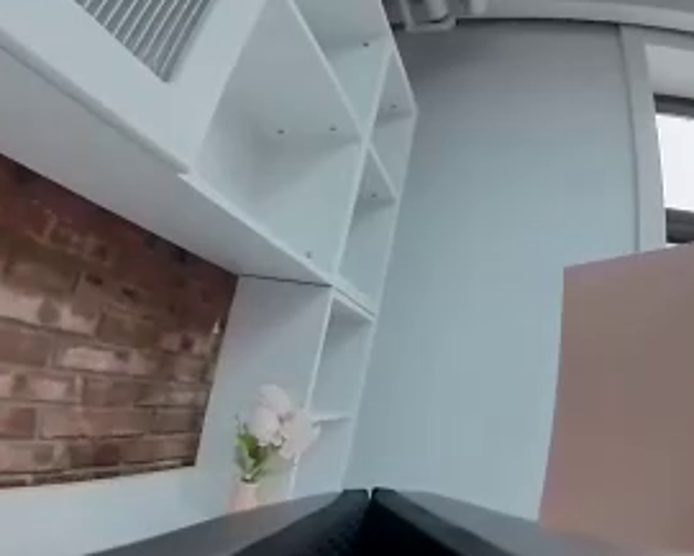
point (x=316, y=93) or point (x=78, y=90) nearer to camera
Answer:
point (x=78, y=90)
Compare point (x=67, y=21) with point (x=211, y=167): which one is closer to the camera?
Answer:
point (x=67, y=21)
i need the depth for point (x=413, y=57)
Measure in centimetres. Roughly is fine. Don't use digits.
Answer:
one hundred fifty-eight centimetres
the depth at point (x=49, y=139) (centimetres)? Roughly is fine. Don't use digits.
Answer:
thirty-three centimetres
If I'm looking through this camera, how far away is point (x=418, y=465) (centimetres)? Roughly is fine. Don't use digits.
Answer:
one hundred ten centimetres
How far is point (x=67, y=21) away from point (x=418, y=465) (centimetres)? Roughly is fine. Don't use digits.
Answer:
one hundred twenty-four centimetres
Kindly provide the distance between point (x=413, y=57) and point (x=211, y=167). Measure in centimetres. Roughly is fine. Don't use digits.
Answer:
one hundred twenty-seven centimetres
